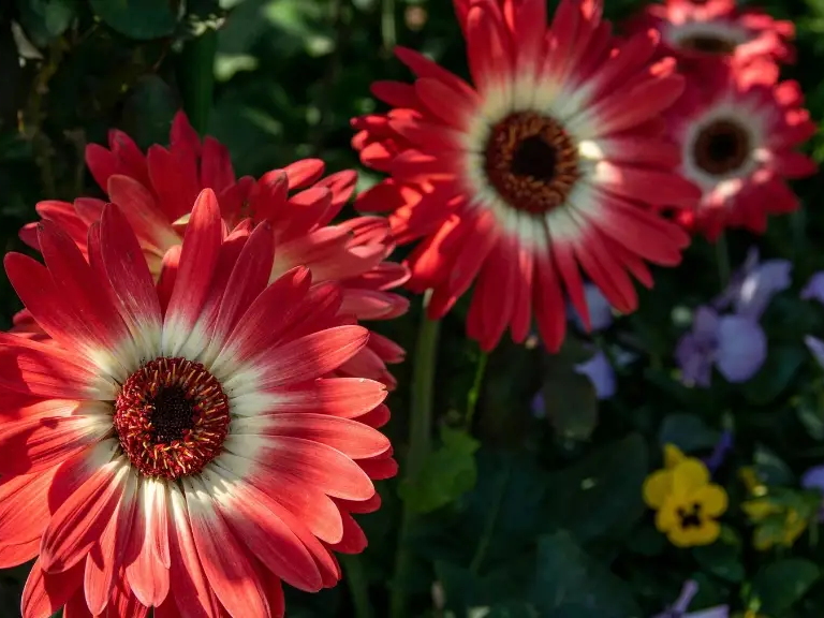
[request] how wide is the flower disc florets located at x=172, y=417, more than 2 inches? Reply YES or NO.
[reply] NO
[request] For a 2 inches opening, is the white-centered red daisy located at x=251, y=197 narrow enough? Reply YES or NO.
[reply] NO
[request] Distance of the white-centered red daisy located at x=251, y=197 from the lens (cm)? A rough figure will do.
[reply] 33 centimetres
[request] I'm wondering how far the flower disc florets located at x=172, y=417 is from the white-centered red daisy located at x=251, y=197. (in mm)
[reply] 51 millimetres
